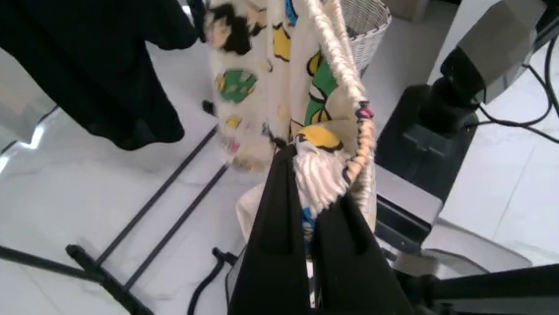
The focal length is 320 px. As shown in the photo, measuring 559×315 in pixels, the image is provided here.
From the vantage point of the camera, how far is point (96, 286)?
1036mm

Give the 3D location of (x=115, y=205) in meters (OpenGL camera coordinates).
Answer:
(-0.611, -0.178, -1.173)

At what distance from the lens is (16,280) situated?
3.423ft

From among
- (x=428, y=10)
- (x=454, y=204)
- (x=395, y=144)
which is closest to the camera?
(x=395, y=144)

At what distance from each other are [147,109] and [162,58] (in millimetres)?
785

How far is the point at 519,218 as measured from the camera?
40.83 inches

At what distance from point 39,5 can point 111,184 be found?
80.8 centimetres

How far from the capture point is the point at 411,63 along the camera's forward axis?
1.382 m

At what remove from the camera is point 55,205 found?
1.168m

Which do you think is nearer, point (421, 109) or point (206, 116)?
point (421, 109)

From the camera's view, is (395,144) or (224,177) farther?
(224,177)

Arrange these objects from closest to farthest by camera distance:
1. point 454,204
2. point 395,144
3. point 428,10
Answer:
1. point 395,144
2. point 454,204
3. point 428,10

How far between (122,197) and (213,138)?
1.337ft

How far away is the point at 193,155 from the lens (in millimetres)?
1250

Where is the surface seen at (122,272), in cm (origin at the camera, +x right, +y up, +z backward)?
(-53.5, -39.1, -106.5)

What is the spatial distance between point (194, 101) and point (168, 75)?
0.187m

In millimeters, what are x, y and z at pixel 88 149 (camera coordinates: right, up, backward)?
(-760, 33, -1250)

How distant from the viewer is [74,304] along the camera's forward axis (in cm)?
100.7

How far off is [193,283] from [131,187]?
0.447 metres

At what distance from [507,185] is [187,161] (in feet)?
3.729

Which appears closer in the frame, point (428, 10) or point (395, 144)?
point (395, 144)

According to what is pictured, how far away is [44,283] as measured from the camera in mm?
1038

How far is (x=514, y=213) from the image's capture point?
1047 millimetres
